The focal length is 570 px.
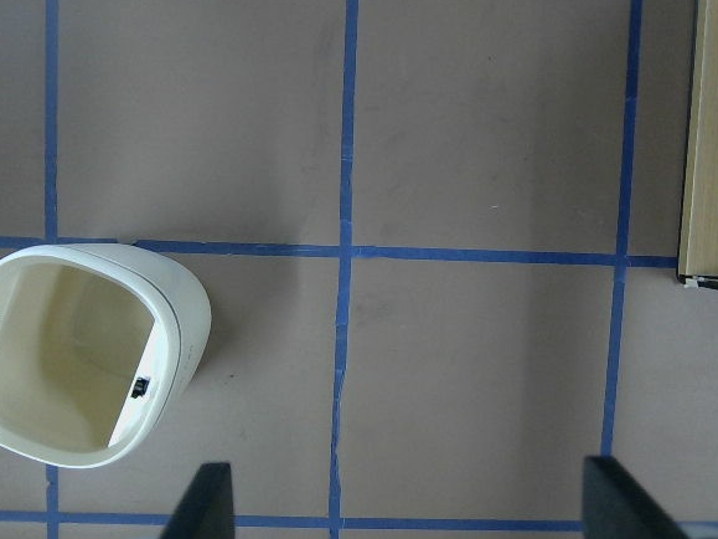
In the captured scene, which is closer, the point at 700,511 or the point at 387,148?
the point at 387,148

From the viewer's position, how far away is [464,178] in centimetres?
48.0

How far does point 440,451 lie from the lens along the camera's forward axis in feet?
1.657

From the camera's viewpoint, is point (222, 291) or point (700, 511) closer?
point (222, 291)

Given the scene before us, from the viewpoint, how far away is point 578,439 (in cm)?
50.6

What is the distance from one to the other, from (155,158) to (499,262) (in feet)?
0.983

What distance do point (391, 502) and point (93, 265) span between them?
32.5cm

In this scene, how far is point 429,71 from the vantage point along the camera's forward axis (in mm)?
469

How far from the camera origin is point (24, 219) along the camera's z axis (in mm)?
474

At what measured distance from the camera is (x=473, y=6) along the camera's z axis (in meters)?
0.464

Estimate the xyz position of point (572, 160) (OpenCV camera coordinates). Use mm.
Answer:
(180, -92, 480)

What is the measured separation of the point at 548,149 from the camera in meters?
0.478

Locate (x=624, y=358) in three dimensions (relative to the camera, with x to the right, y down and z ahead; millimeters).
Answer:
(232, 78, 499)

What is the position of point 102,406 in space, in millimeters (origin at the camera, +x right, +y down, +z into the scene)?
(-200, 107, 451)

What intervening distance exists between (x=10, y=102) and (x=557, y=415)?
1.733 feet

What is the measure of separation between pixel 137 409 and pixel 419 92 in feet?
1.049

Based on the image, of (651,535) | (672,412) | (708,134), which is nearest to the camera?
(651,535)

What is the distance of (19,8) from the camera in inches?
17.90

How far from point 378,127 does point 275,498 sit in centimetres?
33.2

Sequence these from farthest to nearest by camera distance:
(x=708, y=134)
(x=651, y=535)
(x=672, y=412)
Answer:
1. (x=672, y=412)
2. (x=708, y=134)
3. (x=651, y=535)

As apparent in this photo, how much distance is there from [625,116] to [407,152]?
0.186m

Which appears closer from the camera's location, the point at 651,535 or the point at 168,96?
the point at 651,535

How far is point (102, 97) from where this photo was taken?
46.4 centimetres
